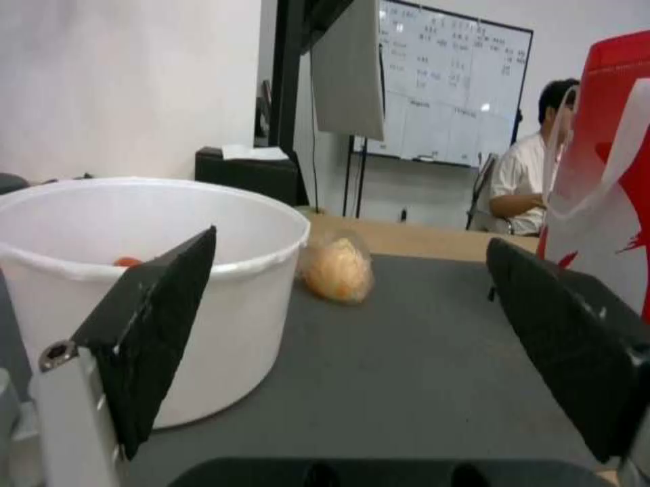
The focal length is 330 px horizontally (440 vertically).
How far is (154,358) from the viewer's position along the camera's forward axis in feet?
0.270

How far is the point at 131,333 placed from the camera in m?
0.073

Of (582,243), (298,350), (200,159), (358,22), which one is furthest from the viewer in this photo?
(358,22)

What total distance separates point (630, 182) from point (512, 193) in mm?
1749

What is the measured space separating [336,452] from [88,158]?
726 mm

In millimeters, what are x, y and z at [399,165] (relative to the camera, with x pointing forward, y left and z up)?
(3082, -701, 558)

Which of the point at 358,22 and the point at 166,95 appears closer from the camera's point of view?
the point at 166,95

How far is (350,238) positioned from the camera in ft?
1.414

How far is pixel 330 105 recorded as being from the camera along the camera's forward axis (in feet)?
6.303

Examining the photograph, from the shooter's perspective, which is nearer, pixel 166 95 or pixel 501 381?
pixel 501 381

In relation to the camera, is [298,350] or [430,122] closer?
[298,350]

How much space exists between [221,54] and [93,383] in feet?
2.431

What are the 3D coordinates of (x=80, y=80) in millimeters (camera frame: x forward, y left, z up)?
(655, 494, 250)

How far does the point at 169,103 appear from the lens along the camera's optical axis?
2.298ft

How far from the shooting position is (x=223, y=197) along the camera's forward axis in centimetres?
36.8

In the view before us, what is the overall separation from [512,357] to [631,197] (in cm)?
19.0

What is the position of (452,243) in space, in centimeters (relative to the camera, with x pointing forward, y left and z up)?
(74.9, -29.3, 0.2)

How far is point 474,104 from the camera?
9.427ft

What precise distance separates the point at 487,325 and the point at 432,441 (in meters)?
0.214

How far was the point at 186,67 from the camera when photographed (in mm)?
695

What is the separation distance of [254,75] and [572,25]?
346.8 cm

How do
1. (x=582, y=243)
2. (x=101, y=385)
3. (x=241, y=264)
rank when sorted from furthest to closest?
(x=582, y=243) → (x=241, y=264) → (x=101, y=385)

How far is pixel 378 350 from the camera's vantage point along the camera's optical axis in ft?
1.106
